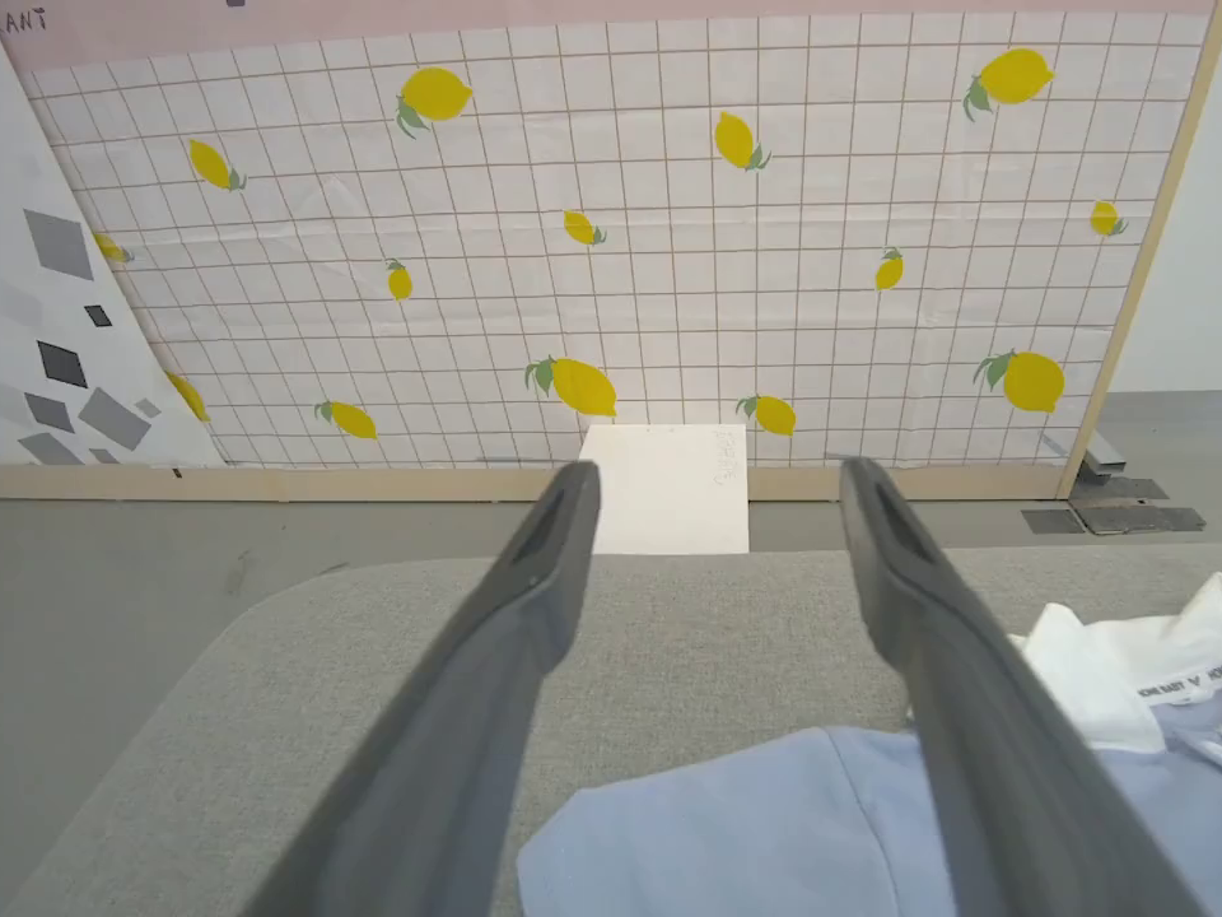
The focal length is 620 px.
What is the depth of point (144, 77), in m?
0.627
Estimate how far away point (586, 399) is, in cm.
83.7
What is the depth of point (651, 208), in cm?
69.3
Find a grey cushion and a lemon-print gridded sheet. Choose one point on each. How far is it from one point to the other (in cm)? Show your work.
Grey cushion: pixel (722, 660), depth ≈ 29.2 cm
Lemon-print gridded sheet: pixel (722, 307), depth ≈ 75.7 cm
Gap across the image ≈ 26.2 cm
Depth gap = 75.7 − 29.2 = 46.5 cm
Distance = √(gap across the image² + depth gap²) = √(26.2² + 46.5²) = 53.4 cm
